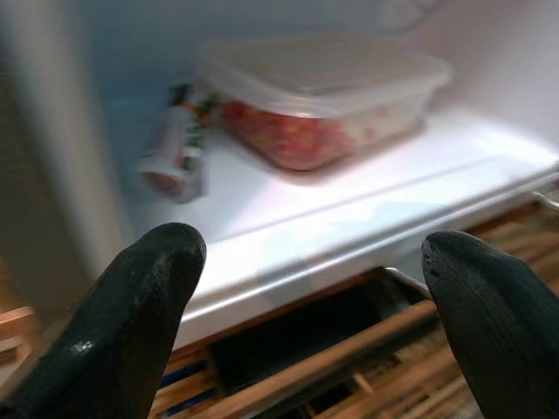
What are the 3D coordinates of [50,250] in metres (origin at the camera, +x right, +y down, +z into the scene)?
(-0.071, 0.013, 0.109)

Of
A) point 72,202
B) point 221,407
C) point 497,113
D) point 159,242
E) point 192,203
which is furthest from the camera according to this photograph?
point 497,113

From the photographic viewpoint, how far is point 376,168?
275mm

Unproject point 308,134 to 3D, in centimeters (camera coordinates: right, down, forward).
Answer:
(1.8, -4.7, 22.5)

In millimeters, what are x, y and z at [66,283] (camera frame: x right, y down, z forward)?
(-72, 25, 120)

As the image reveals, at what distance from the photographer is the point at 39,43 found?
0.079 metres

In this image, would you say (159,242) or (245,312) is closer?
(159,242)

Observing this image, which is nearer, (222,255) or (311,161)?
(222,255)

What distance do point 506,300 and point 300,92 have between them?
0.179m

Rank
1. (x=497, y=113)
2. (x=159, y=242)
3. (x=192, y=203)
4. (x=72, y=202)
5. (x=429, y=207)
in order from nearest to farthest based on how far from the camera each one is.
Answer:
(x=159, y=242) < (x=72, y=202) < (x=192, y=203) < (x=429, y=207) < (x=497, y=113)

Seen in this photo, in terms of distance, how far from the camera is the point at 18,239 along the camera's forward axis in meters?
0.102

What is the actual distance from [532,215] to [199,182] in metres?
0.304

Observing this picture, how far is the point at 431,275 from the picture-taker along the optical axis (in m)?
0.096

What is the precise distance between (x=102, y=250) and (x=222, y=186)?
0.380 feet

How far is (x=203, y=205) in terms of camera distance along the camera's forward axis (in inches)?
8.45

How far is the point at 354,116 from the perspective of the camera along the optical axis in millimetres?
236

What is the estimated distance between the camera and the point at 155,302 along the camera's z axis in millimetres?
70

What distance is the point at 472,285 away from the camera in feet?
0.244

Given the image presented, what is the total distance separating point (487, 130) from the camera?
34.8 centimetres

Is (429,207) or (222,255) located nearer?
(222,255)

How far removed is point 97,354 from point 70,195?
6.3cm

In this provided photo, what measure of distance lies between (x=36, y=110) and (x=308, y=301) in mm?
171

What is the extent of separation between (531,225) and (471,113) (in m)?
0.127
